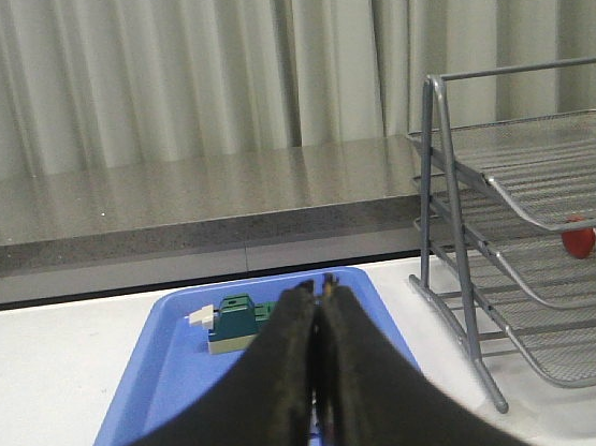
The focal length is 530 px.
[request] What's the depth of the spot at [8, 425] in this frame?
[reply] approx. 50.0 centimeters
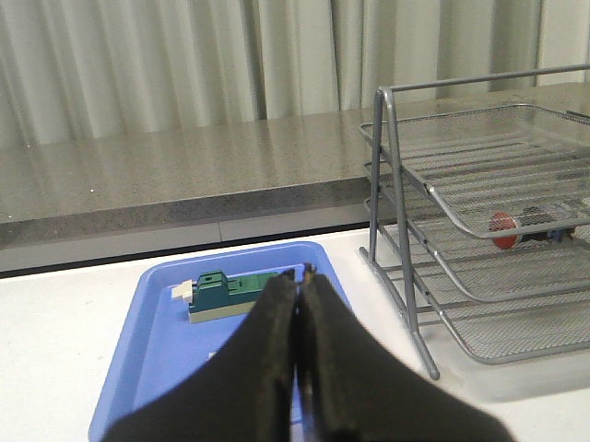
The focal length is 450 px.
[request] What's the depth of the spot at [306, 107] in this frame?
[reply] approx. 124.4 centimeters
